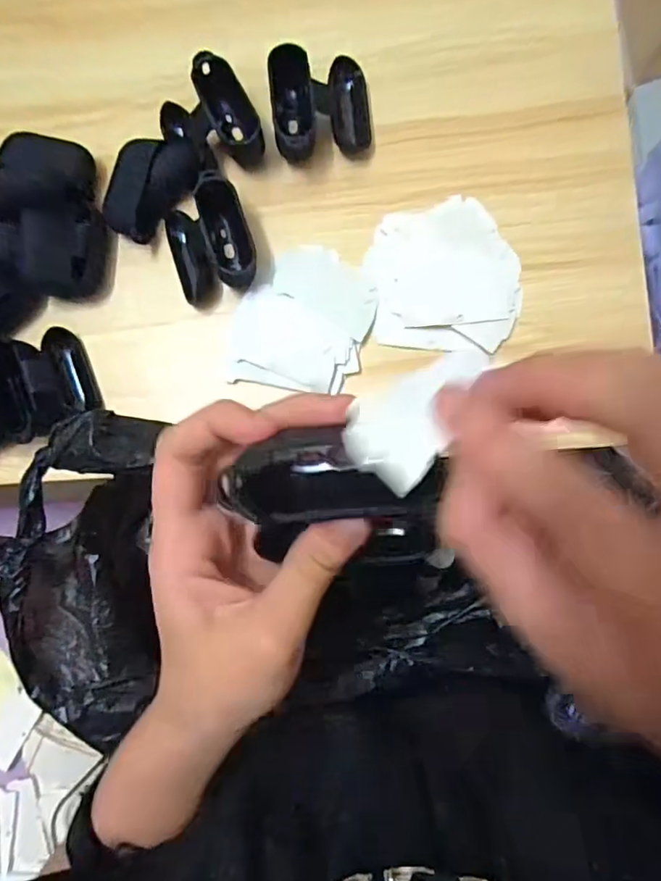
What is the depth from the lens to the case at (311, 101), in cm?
37.5
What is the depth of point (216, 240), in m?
0.347
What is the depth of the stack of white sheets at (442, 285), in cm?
36.3
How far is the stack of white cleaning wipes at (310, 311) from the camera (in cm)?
36.4
